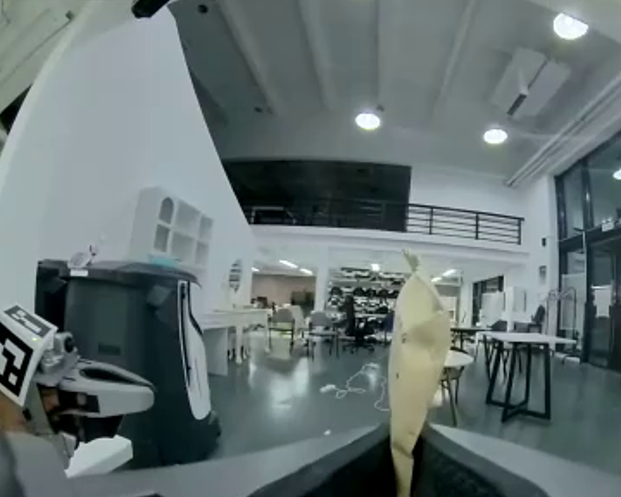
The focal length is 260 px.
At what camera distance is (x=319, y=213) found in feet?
24.595

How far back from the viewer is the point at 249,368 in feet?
11.367

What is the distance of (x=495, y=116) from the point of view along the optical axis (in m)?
5.180

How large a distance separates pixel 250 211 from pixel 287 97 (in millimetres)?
3272

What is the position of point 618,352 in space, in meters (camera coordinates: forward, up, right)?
(2.054, -1.572, 4.966)

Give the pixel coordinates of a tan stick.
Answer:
(409, 377)

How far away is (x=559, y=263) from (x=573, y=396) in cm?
405.4

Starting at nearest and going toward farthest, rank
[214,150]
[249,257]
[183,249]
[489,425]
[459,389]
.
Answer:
[489,425] < [459,389] < [183,249] < [214,150] < [249,257]

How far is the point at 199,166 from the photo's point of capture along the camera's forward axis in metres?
3.503

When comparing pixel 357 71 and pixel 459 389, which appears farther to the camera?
pixel 357 71

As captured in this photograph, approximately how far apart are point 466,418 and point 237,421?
6.278 ft

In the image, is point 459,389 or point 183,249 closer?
point 459,389

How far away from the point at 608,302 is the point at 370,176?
6.804 m

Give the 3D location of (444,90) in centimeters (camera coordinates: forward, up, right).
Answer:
(519.3, 382.2, 276.2)

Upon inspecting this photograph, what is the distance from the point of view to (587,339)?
2861 mm

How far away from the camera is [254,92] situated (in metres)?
7.035

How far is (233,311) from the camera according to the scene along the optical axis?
3672 millimetres

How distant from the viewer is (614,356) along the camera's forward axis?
210.9 centimetres
